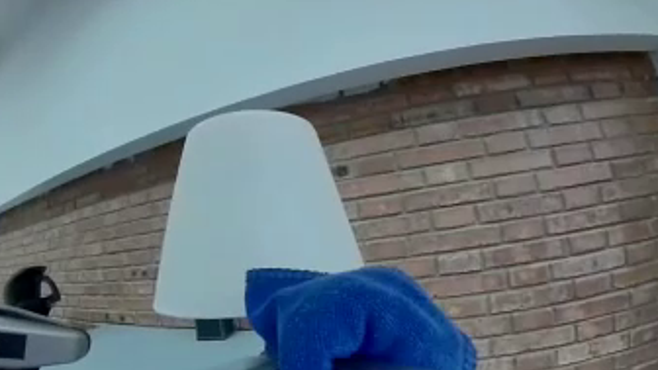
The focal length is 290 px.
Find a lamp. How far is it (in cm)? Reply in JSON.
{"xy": [257, 198], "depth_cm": 23.1}
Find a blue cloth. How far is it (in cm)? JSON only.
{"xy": [314, 320], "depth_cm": 9.8}
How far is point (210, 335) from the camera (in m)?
0.82
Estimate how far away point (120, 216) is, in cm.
113.4
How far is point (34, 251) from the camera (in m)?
1.40
